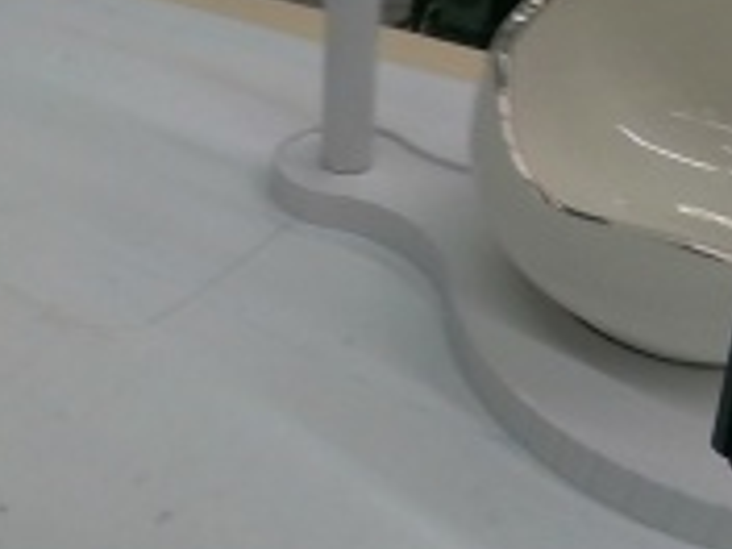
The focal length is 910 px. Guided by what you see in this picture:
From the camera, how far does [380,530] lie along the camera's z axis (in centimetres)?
23.5

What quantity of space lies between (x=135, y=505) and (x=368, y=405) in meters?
0.074

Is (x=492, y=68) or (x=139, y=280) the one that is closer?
(x=492, y=68)

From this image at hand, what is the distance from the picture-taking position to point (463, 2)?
1.614 m

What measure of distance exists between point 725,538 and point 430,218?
140 millimetres

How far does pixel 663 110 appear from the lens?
12.41 inches

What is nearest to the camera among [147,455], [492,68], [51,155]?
[147,455]

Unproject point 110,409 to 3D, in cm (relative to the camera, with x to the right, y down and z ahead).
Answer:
(-7.6, 4.0, 26.0)

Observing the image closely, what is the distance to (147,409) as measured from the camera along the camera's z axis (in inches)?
10.30

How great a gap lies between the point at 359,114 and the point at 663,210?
0.357ft

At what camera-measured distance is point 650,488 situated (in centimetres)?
24.4

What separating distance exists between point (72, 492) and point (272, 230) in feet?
0.446

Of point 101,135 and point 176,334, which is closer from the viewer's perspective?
point 176,334

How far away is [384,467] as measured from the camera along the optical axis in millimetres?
252

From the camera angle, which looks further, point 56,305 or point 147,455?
point 56,305

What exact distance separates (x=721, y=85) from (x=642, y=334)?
10.0 centimetres

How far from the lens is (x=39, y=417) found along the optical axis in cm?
25.6

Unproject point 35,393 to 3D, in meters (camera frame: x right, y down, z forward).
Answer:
(-0.100, 0.037, 0.264)

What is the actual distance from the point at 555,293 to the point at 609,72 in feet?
0.280

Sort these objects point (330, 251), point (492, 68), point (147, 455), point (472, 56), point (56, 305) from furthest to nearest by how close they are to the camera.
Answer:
1. point (472, 56)
2. point (330, 251)
3. point (56, 305)
4. point (492, 68)
5. point (147, 455)

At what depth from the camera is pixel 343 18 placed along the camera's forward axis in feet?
1.050

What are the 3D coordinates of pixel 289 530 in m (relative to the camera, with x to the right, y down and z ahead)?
(-0.020, 0.065, 0.232)

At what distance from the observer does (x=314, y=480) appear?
24.6cm
